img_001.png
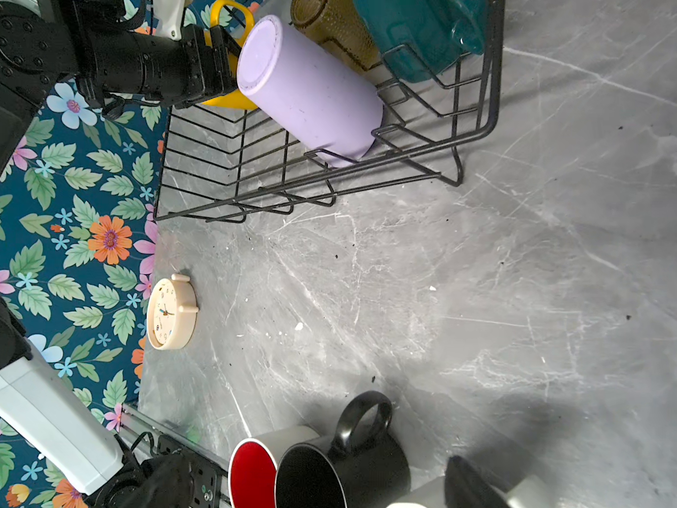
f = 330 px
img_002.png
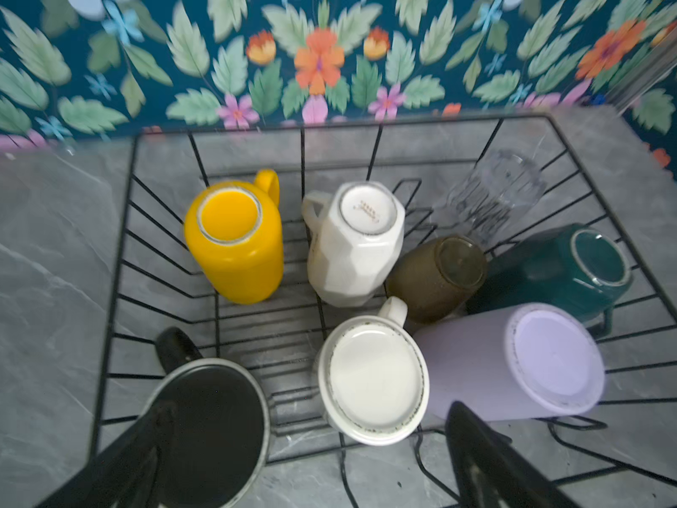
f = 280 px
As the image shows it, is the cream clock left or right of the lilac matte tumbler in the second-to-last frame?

Left.

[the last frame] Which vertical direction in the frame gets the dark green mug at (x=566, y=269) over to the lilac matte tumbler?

Down.

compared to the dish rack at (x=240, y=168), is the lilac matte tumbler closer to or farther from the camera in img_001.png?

Closer.

